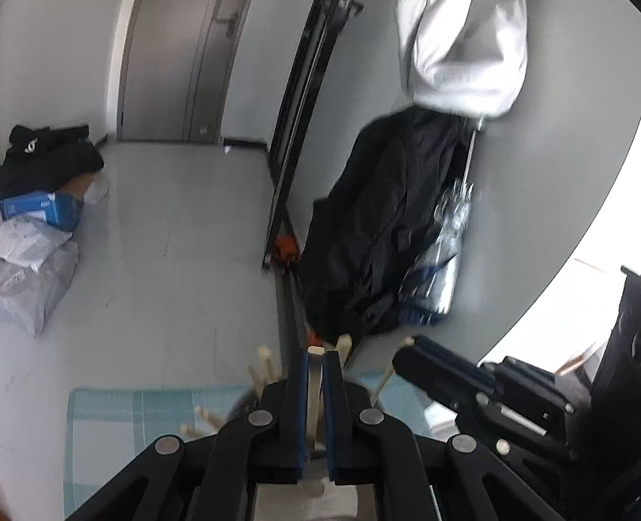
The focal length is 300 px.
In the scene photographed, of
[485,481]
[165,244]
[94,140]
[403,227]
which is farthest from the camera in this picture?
[94,140]

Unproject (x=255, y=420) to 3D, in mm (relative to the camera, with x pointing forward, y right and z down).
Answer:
(73, -18, 44)

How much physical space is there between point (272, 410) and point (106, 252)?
119.2 cm

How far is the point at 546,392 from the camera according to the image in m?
0.120

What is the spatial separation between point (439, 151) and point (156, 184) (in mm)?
1530

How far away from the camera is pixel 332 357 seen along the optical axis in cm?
11.2

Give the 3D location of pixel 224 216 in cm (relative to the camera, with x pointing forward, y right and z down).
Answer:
(135.8, -45.2, -21.1)

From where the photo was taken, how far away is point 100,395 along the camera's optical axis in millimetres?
240

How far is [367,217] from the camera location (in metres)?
0.410

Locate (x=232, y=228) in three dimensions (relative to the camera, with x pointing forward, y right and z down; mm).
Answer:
(1303, -393, -148)

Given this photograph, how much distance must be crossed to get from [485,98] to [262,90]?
2048 mm

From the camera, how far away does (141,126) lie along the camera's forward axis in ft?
5.983

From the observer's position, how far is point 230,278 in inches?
41.35

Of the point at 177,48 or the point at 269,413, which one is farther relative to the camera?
the point at 177,48

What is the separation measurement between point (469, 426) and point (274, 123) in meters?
2.363

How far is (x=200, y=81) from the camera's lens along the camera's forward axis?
69.16 inches

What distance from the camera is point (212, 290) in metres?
0.977

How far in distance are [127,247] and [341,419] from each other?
1212 mm

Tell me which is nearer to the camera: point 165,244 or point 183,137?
point 165,244

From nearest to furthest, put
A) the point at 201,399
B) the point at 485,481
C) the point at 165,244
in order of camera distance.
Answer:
the point at 485,481 < the point at 201,399 < the point at 165,244

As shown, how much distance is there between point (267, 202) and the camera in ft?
5.179

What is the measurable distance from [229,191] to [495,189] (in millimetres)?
1441

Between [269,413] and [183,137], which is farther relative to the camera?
[183,137]
